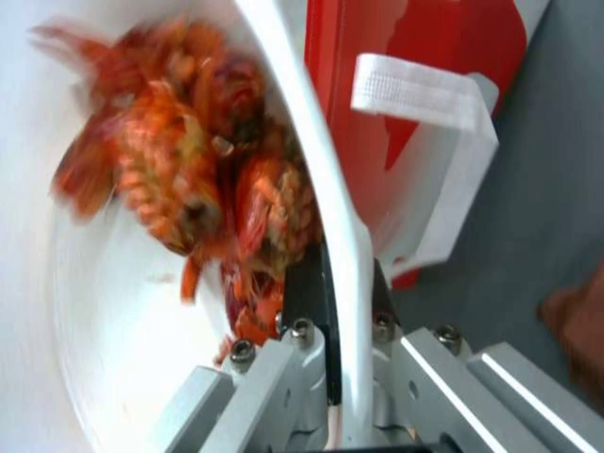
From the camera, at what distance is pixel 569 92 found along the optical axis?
0.306 metres

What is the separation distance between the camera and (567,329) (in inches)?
12.09

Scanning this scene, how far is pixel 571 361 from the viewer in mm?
311

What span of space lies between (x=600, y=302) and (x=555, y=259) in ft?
0.147

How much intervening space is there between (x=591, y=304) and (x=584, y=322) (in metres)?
0.016

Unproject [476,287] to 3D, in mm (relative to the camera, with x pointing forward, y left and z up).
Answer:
(383, -219, -58)

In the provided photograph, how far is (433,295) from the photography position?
43.0cm

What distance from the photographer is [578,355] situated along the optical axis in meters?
0.305

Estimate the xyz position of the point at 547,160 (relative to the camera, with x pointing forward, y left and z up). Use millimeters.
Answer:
(322, -260, 52)

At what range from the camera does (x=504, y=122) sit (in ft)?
1.157

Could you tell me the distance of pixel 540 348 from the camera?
0.329 metres

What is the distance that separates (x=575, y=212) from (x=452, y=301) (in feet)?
0.504

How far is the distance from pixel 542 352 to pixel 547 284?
5.6cm

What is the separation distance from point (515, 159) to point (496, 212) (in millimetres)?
50

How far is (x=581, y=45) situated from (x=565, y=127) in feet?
0.192

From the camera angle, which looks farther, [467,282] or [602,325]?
[467,282]

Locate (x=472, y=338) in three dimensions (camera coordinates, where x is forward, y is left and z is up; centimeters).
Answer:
(38.6, -21.7, -10.7)

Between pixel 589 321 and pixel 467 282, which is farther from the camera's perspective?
pixel 467 282

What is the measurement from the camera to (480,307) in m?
0.379

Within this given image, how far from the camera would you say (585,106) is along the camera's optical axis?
296mm
